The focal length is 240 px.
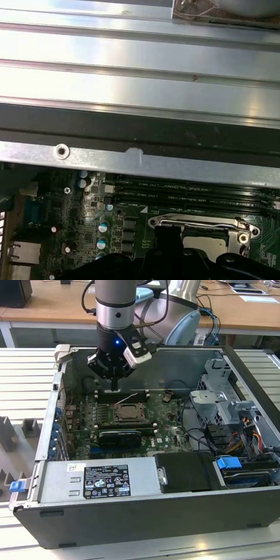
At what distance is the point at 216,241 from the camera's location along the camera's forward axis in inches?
8.14

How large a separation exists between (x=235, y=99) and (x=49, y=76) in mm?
198

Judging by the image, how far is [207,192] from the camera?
216 mm

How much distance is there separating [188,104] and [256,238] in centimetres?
14.5

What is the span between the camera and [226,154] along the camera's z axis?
0.073m

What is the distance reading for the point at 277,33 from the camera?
9.72 inches

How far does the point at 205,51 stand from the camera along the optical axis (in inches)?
9.93

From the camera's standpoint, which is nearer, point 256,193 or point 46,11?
point 256,193

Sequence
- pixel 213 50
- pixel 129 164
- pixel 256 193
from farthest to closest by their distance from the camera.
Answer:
pixel 213 50 → pixel 256 193 → pixel 129 164

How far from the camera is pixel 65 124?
0.077m

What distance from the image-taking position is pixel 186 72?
25.3 centimetres

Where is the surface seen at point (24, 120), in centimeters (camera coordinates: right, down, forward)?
(-3.6, -0.6, 7.7)

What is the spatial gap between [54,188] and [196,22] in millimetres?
221

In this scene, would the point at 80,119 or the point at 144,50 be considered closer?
the point at 80,119

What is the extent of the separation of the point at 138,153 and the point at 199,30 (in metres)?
0.223

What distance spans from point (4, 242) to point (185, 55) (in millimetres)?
238

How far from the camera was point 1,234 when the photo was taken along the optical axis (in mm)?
188

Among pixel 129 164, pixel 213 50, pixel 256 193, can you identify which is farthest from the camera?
pixel 213 50

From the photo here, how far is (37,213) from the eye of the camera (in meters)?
0.219

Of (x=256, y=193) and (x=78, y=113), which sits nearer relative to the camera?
(x=78, y=113)

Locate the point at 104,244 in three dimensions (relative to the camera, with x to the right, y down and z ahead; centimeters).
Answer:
(-3.2, 9.2, 21.2)

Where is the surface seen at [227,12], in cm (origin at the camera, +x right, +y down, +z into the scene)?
(8.9, -13.0, 24.3)
